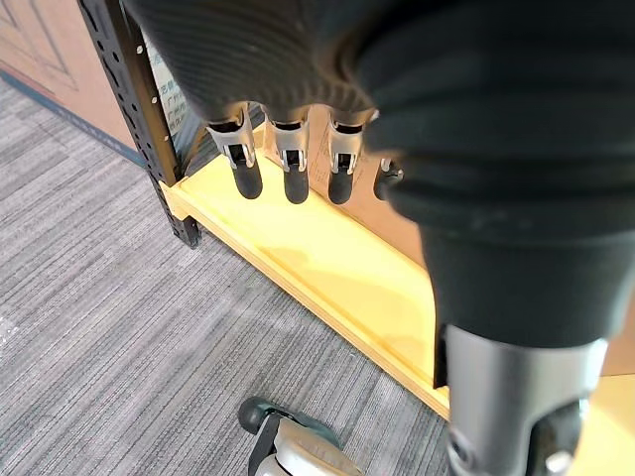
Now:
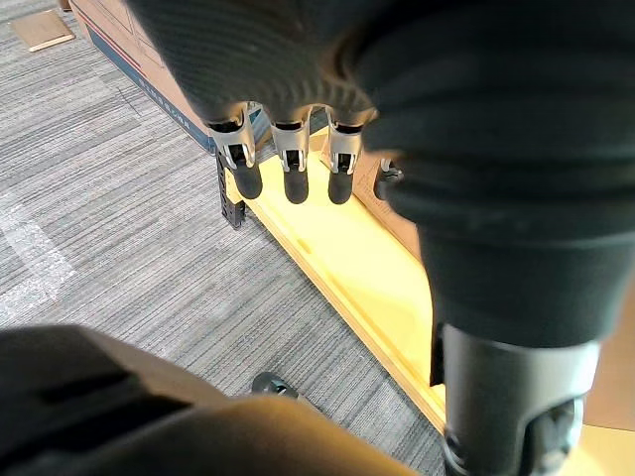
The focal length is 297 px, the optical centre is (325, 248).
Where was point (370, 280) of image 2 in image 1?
[341, 272]
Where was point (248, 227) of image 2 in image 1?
[206, 244]
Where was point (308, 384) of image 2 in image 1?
[300, 397]
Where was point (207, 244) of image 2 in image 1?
[164, 270]
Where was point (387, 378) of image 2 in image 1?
[382, 372]
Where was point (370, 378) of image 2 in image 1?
[365, 375]
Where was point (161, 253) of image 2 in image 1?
[112, 289]
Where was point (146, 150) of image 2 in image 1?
[78, 182]
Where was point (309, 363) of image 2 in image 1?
[297, 374]
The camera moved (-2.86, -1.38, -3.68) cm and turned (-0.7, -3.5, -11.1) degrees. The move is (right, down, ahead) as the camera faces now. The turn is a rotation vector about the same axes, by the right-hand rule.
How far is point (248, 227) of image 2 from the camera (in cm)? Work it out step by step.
Same point in image 1: (206, 244)
Lens distortion: small
With the camera's turn undone = (206, 244) rotated by (0.7, 3.5, 11.1) degrees = (230, 220)
Disparity in x = 230 - 248 = -18 px
Pixels from centre = 230 - 325 = -95 px
Depth = (focal length * move right - pixels from centre * move ahead) / disparity = (297 * (-2.86) - (-95) * (-3.68)) / (-18) = (-849.42 - 349.6) / (-18) = -1199.02 / (-18) = 66.6 cm
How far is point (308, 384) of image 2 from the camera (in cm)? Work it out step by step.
Same point in image 1: (300, 397)
Lens distortion: small
With the camera's turn undone = (300, 397) rotated by (0.7, 3.5, 11.1) degrees = (291, 386)
Disparity in x = 291 - 308 = -17 px
Pixels from centre = 291 - 325 = -34 px
Depth = (focal length * move right - pixels from centre * move ahead) / disparity = (297 * (-2.86) - (-34) * (-3.68)) / (-17) = (-849.42 - 125.12) / (-17) = -974.54 / (-17) = 57.3 cm
